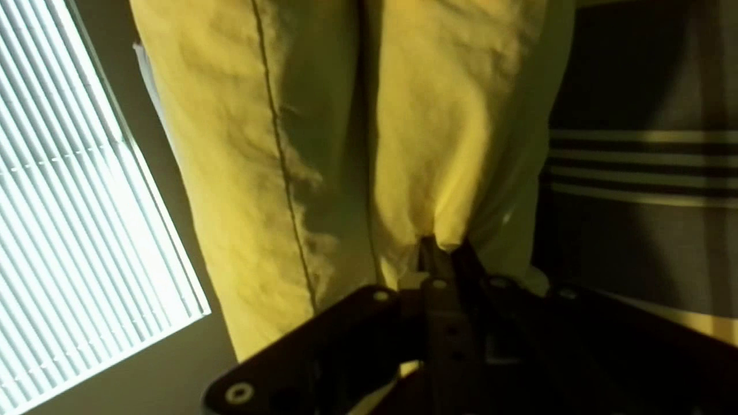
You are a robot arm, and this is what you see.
Q1. Camera-to-pixel column 718, row 349 range?
A) 0.15 metres
B) 0.22 metres
C) 0.10 metres
D) 0.06 metres
A1. C

Q2. How far back from the lens is pixel column 26, row 240?
A) 17.88 metres
B) 3.76 metres
C) 8.20 metres
D) 1.73 metres
A2. D

Q3. How much distance separates the camera from pixel column 108, row 173?
A) 1.85 metres
B) 1.21 metres
A3. A

Q4. camera to pixel column 86, row 284 distance pls
A) 1.90 metres
B) 1.14 metres
A4. A

Q5. Given pixel column 59, row 146 and pixel column 639, row 37, return the one closer to the camera.
A) pixel column 59, row 146
B) pixel column 639, row 37
A5. B

Q6. how far between pixel column 718, row 349 and pixel column 26, row 240
A) 4.52 metres
B) 2.20 metres
A6. B

